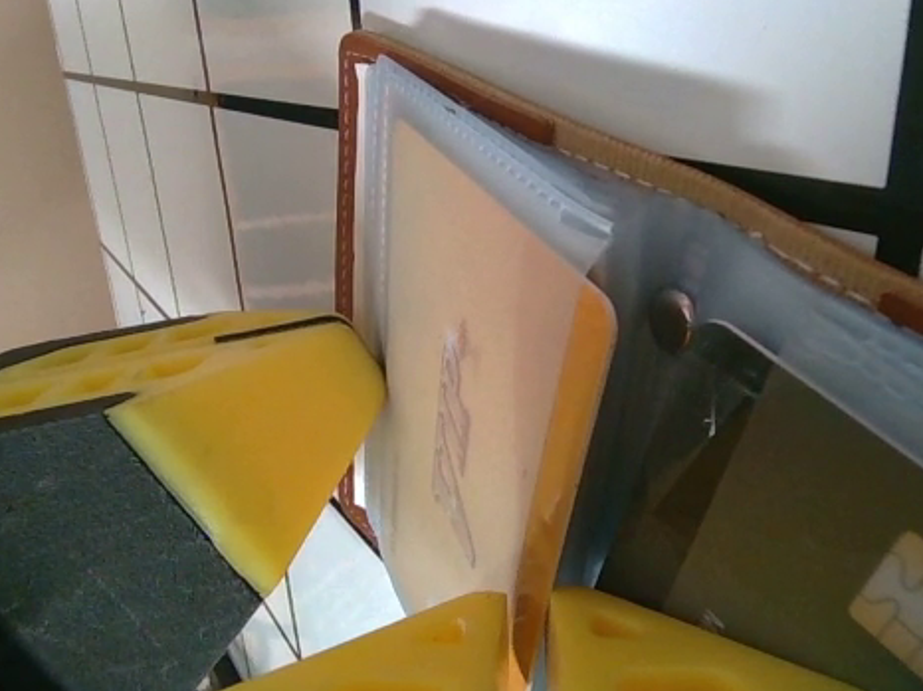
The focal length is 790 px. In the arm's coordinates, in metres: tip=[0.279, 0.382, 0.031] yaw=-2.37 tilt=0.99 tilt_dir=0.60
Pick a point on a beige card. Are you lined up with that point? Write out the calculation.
Beige card: at (472, 393)
Going straight down, the gripper lands at: (527, 629)
Gap right in the image ≈ -0.014 m
Gap up in the image ≈ 0.026 m
Image right, in the arm's axes = (cos(yaw), sin(yaw)) = (cos(-2.37), sin(-2.37)) = (-0.717, -0.697)
Image up, in the arm's axes = (-sin(yaw), cos(yaw)) = (0.697, -0.717)
Move = gap right · image right + gap up · image up = -0.014 · (-0.717, -0.697) + 0.026 · (0.697, -0.717) = (0.028, -0.009) m
Goal = tip + move = (0.279, 0.382) + (0.028, -0.009) = (0.307, 0.373) m
Distance to move = √(0.028² + (-0.009)²) = 0.029 m
Lined up (within 0.02 m)? 0.029 ≥ 0.02, so no
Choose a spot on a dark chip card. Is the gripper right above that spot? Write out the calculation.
Dark chip card: at (868, 591)
Going straight down, the gripper lands at: (527, 629)
Gap right in the image ≈ 0.035 m
Gap up in the image ≈ 0.022 m
Image right, in the arm's axes = (cos(yaw), sin(yaw)) = (cos(-2.37), sin(-2.37)) = (-0.717, -0.697)
Image up, in the arm's axes = (-sin(yaw), cos(yaw)) = (0.697, -0.717)
Move = gap right · image right + gap up · image up = 0.035 · (-0.717, -0.697) + 0.022 · (0.697, -0.717) = (-0.010, -0.040) m
Goal = tip + move = (0.279, 0.382) + (-0.010, -0.040) = (0.269, 0.342) m
Distance to move = √((-0.010)² + (-0.040)²) = 0.041 m
Lined up (within 0.02 m)? 0.041 ≥ 0.02, so no
